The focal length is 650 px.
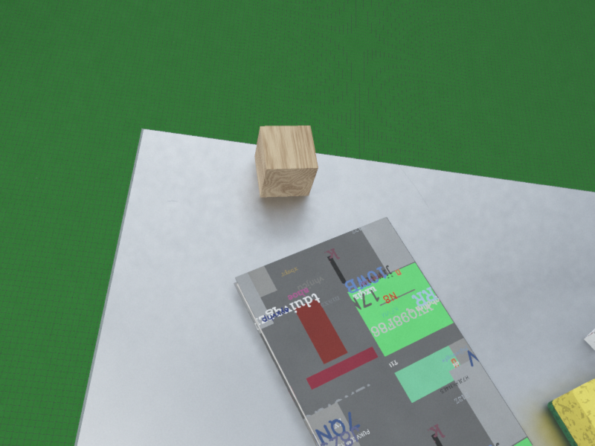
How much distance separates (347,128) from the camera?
1772mm

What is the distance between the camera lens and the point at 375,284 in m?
0.482

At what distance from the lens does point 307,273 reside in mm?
477

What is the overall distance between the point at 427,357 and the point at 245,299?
13.4 centimetres

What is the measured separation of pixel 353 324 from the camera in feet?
1.520

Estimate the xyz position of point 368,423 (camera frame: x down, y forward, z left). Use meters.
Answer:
(0.132, 0.430, -0.047)

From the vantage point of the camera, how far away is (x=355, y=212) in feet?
1.718

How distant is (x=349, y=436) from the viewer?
0.424 metres

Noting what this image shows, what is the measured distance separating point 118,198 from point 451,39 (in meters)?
1.131

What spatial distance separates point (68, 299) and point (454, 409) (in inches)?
44.64

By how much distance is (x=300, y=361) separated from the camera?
44.3 centimetres

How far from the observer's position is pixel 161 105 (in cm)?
170.5

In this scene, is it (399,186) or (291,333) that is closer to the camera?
(291,333)

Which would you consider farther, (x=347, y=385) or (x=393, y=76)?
(x=393, y=76)

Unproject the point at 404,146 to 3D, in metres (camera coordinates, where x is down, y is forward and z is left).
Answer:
(-0.206, 1.773, -0.291)

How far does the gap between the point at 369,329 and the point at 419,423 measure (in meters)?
0.071

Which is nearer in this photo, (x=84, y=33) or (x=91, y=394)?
(x=91, y=394)
